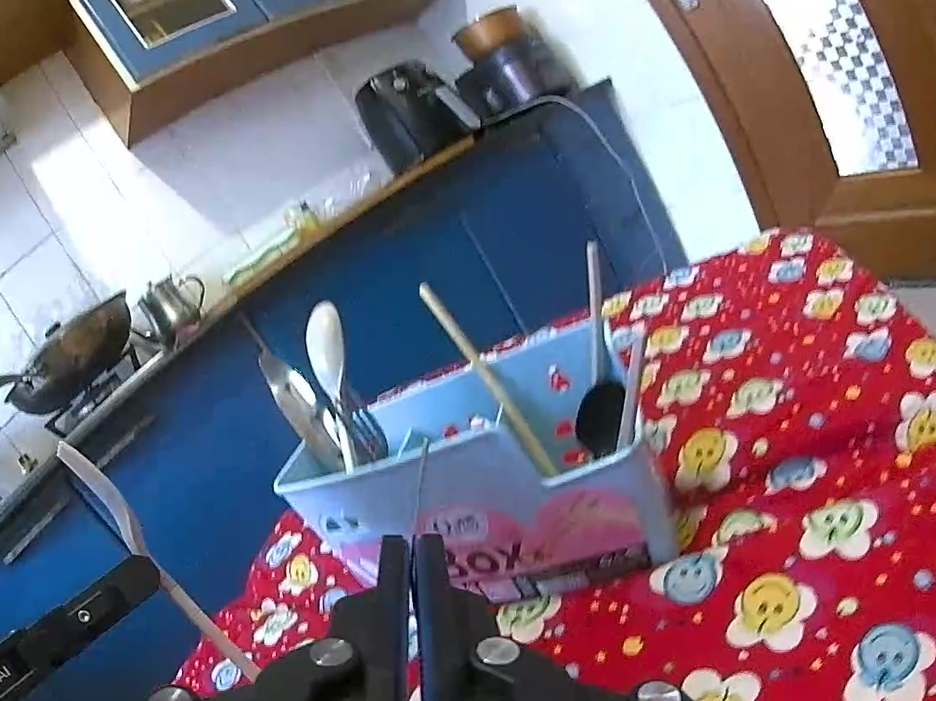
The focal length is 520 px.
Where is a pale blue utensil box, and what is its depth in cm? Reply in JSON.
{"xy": [520, 534], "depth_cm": 23.6}
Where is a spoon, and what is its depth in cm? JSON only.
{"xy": [326, 328], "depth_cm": 30.8}
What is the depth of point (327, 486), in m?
0.258
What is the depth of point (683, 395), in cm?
30.6
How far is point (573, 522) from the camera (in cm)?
22.4
